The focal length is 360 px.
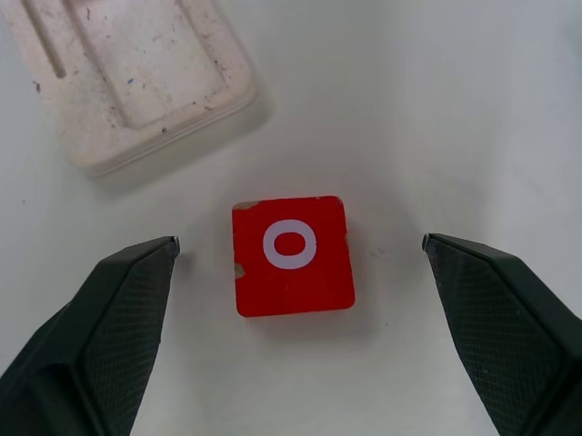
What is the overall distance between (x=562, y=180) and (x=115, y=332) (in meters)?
0.134

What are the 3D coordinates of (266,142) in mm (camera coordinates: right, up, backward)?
(-6, 24, -114)

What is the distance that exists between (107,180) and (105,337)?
0.210 feet

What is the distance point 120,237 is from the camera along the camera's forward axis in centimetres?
10.9

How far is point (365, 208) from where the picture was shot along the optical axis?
112mm

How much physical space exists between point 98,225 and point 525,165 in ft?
0.449

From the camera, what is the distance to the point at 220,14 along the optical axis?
0.119 meters

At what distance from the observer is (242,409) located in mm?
96

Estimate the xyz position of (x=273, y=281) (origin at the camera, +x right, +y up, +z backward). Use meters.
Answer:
(-0.003, -0.016, -0.093)

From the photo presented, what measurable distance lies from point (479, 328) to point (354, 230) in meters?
0.045

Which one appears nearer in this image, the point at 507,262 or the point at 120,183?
the point at 507,262

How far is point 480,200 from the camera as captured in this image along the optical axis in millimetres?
113

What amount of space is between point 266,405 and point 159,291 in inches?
1.70

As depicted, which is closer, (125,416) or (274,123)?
(125,416)

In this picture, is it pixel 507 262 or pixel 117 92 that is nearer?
pixel 507 262

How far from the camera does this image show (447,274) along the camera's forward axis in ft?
0.290

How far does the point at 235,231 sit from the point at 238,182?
0.072 ft

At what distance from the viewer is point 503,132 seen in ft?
0.387

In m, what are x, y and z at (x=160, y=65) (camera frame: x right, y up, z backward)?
(-0.039, 0.048, -0.112)

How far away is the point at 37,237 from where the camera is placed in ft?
0.358

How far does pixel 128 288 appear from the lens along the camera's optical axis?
0.231ft
